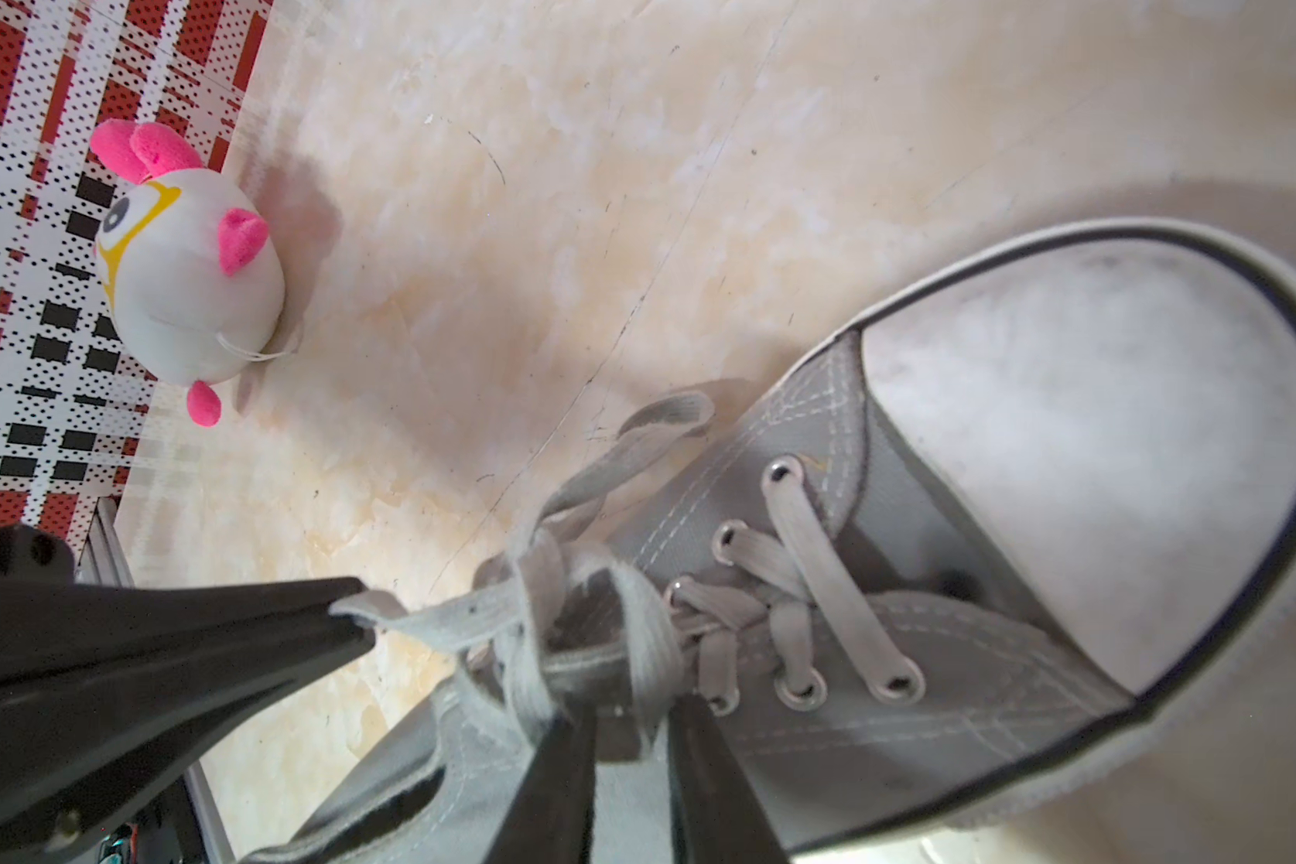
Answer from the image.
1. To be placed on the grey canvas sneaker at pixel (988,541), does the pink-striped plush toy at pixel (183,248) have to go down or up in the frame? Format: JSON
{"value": "down"}
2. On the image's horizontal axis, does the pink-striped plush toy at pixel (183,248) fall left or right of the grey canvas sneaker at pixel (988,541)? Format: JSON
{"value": "left"}
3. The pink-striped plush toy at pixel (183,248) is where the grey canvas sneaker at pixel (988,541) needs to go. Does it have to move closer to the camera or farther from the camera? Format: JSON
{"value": "farther"}
